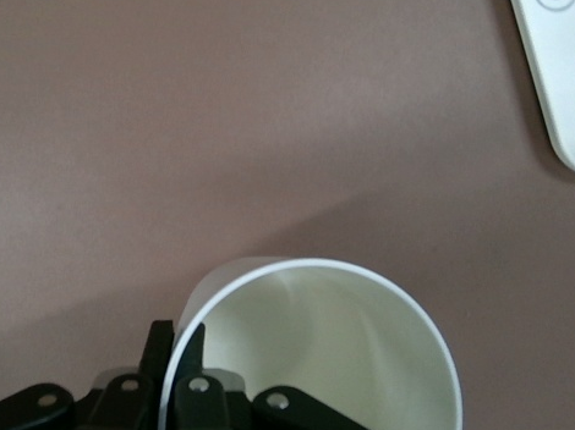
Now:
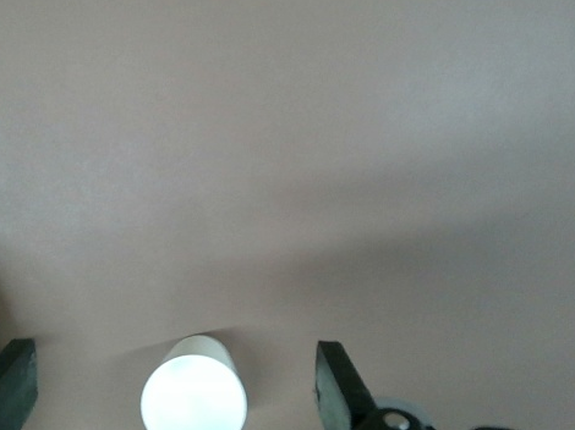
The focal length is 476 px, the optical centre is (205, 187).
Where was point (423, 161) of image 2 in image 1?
[294, 190]
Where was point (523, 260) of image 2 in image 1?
[438, 311]
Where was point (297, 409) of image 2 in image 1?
out of view
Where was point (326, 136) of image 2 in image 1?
[153, 167]
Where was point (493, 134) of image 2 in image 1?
[383, 144]
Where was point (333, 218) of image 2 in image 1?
[176, 284]
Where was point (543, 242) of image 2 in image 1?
[462, 282]
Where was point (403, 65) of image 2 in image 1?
[252, 58]
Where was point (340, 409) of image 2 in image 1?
on the gripper
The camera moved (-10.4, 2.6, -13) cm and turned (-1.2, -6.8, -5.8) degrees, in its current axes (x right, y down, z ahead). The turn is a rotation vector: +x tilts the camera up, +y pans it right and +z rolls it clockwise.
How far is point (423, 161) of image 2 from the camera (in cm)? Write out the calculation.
Same point in image 1: (294, 190)
Lens distortion: small
With the camera's turn undone = (294, 190) rotated by (1.2, 6.8, 5.8) degrees = (354, 192)
Shift in x = 354 − 423 = -69 px
Pixels from centre = 354 − 205 = 149 px
Depth = (focal length × move right − pixels from centre × move ahead) ÷ shift = (476 × (-10.4) − 149 × (-13)) ÷ (-69) = (-4950.4 − (-1937)) ÷ (-69) = -3013.4 ÷ (-69) = 43.7 cm
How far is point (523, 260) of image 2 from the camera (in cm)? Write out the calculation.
Same point in image 1: (438, 311)
Lens distortion: small
With the camera's turn undone = (438, 311) rotated by (1.2, 6.8, 5.8) degrees = (496, 336)
Shift in y = 336 − 260 = 76 px
Pixels from centre = 336 − 187 = 149 px
Depth = (focal length × move down − pixels from centre × move ahead) ÷ shift = (476 × 2.6 − 149 × (-13)) ÷ 76 = (1237.6 − (-1937)) ÷ 76 = 3174.6 ÷ 76 = 41.8 cm
